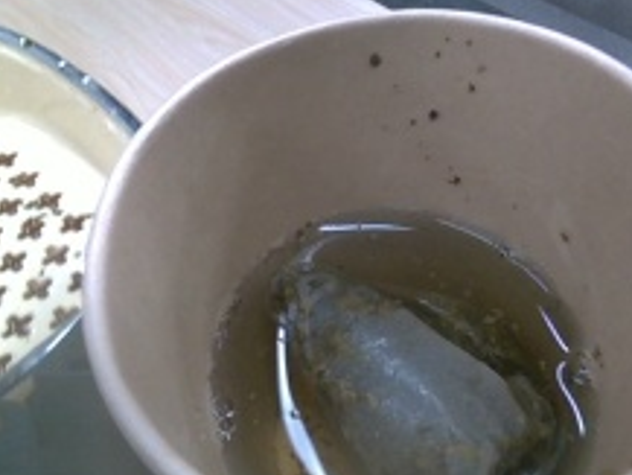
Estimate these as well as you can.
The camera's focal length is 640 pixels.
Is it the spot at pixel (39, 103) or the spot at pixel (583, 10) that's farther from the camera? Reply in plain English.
The spot at pixel (583, 10) is the more distant one.
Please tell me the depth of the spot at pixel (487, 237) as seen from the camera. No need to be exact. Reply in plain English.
It's about 11 centimeters away.
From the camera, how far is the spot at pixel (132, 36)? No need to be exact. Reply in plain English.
I'd say 43 centimeters.
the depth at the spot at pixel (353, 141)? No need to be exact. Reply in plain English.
The depth is 10 centimeters.
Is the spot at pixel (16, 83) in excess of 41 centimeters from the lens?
No.
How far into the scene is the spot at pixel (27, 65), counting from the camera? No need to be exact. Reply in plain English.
The camera is 19 centimeters from the spot at pixel (27, 65).
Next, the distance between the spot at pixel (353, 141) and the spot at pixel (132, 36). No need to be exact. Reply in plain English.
37 centimeters
